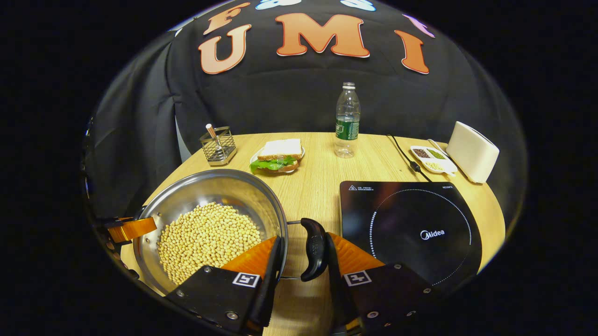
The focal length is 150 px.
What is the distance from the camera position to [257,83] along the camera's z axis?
49.7 centimetres

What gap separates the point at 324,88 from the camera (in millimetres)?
488

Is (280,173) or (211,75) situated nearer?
(280,173)

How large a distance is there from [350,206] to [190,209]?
29.0cm

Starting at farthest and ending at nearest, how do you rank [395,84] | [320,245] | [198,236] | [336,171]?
[395,84]
[336,171]
[198,236]
[320,245]

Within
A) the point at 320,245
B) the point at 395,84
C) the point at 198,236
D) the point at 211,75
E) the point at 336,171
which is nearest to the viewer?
the point at 320,245

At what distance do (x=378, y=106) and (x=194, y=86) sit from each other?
0.909m

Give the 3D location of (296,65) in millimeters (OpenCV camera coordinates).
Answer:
(-11, -461, 427)

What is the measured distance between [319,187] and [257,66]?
575 millimetres

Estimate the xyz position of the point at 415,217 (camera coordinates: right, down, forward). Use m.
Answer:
(0.177, 0.080, 0.166)

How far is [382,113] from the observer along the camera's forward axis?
51.7 cm

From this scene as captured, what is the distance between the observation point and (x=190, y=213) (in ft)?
0.727

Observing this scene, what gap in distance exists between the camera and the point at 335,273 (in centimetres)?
7.4

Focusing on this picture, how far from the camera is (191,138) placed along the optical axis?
0.686 metres

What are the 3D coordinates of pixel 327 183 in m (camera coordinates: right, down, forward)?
(0.064, 0.030, 0.333)

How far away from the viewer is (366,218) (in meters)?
0.183

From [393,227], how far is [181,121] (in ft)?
3.244

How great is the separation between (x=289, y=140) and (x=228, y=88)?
1.449ft

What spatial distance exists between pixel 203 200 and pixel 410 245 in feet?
1.152

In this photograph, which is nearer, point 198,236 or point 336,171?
point 198,236

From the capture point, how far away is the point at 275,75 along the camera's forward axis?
0.466 m

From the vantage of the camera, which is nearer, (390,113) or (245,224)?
(245,224)

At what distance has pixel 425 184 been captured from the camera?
0.723ft
